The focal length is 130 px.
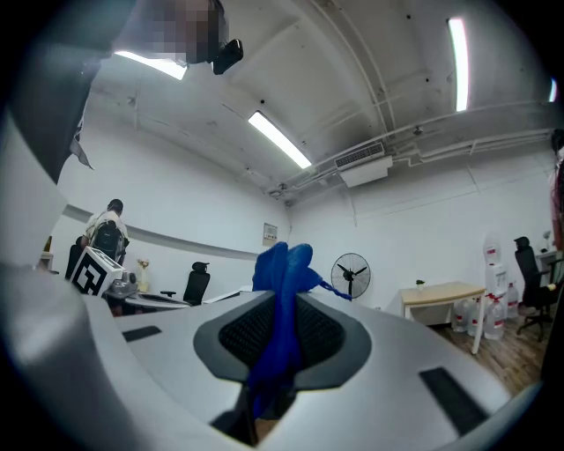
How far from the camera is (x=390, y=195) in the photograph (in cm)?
219.3

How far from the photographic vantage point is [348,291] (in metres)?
2.018

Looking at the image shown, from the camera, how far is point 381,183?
236.5cm

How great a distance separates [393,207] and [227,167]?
3.433 m

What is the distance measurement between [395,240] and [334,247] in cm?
120.9

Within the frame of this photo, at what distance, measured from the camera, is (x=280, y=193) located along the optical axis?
11.312 ft

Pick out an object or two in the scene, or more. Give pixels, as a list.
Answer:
- cloth (285,263)

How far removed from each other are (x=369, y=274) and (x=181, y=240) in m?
3.228

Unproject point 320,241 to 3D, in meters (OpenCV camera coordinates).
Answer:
(0.832, 0.368, 3.022)

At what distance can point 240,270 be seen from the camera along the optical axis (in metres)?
2.559

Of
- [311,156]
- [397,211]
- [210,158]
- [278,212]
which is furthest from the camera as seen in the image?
[278,212]

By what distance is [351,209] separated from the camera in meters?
2.719

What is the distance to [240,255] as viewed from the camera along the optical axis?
2.630 m

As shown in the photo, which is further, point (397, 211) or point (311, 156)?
point (311, 156)

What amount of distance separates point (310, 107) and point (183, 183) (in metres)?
2.441

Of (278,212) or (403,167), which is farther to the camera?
(278,212)

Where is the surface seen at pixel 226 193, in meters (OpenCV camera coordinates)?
(-1.168, -0.663, 2.546)

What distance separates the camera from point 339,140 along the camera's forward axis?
2231 mm
